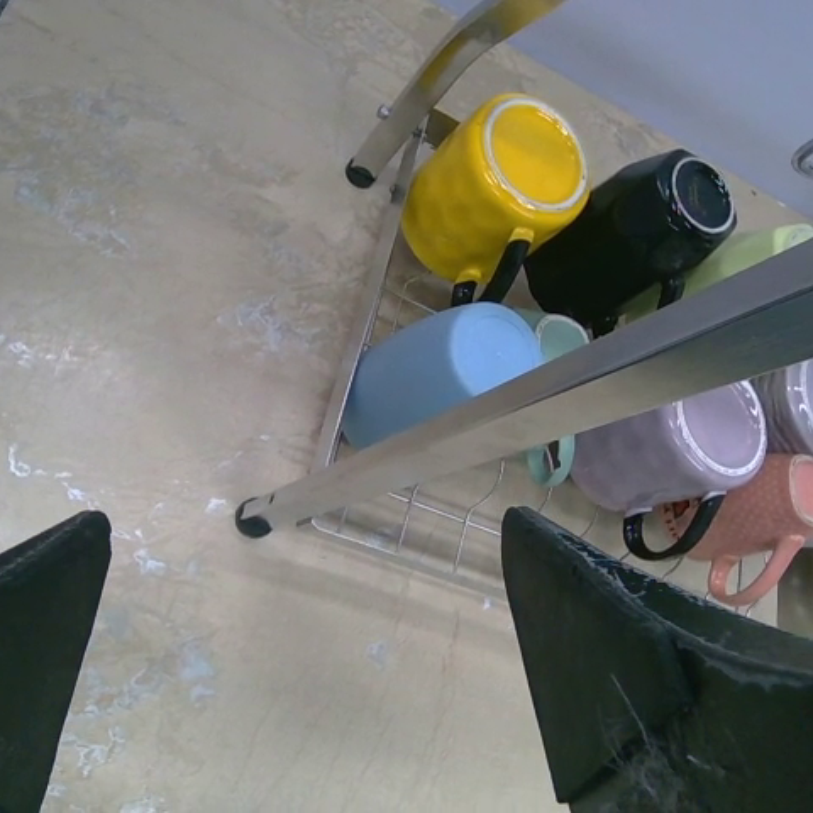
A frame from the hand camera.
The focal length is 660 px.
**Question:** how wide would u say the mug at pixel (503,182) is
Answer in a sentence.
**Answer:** The width across the mug at pixel (503,182) works out to 113 mm.

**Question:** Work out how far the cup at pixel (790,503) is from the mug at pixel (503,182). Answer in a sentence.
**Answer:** The distance from the cup at pixel (790,503) to the mug at pixel (503,182) is 246 mm.

